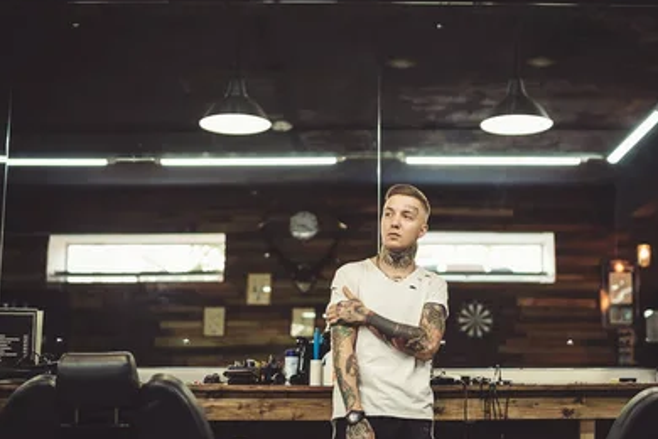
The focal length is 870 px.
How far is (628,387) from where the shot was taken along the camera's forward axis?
395 centimetres

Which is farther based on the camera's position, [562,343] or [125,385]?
[562,343]

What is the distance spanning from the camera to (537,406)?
13.0 feet

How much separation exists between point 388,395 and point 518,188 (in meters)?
5.06

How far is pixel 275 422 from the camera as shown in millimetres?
4597

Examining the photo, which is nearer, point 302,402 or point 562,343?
point 302,402

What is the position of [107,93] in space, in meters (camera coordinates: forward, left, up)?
(7.06, 1.75, 0.99)

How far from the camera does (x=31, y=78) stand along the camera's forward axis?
671 cm

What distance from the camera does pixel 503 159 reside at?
7.57 meters

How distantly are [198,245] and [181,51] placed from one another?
203 cm

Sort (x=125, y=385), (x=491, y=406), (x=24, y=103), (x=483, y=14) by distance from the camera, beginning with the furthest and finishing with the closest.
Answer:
(x=24, y=103) → (x=483, y=14) → (x=491, y=406) → (x=125, y=385)

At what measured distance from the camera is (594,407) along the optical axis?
3935 mm

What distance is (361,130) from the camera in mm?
7410

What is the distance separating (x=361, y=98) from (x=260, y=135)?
0.99m

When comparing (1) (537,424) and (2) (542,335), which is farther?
(2) (542,335)

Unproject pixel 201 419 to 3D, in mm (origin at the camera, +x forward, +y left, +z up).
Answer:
(2686, 387, -610)

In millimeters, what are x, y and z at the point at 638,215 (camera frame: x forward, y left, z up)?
(7716, -2810, 40)

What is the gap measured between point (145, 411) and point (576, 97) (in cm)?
531

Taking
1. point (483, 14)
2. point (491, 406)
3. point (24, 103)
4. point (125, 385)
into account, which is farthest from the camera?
point (24, 103)

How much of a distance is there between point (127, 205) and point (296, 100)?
1767 mm

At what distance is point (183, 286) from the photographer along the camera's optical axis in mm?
7676

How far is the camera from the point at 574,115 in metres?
7.33

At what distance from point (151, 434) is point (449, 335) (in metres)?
5.26
